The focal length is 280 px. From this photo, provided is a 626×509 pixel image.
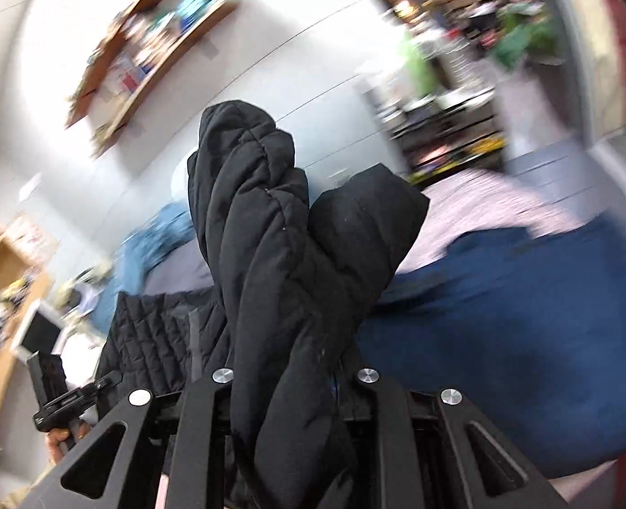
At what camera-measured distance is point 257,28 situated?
0.86 m

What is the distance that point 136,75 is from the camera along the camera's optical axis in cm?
89.4

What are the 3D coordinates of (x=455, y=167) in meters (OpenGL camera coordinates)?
(0.397, 0.237, -0.664)

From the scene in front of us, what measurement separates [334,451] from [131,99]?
4.896 feet

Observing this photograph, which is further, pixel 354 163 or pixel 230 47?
pixel 354 163

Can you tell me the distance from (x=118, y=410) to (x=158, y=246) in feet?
5.80

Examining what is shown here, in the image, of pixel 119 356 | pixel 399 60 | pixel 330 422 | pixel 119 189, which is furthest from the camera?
pixel 119 189

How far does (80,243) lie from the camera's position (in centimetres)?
214.6

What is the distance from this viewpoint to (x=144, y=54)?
79.8 cm

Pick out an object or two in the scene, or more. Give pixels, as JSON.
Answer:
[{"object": "dark blue garment", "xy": [520, 319]}]

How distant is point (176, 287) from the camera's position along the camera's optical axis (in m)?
1.19

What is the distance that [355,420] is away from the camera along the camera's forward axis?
70 millimetres

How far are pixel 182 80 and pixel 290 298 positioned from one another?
4.732 feet

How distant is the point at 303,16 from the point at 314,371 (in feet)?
4.05

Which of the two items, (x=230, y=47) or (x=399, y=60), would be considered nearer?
(x=399, y=60)

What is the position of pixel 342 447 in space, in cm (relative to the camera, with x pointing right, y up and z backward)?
(0.9, -5.5, -6.5)

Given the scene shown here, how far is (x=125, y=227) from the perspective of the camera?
1.97 m

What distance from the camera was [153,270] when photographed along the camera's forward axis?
1631 mm
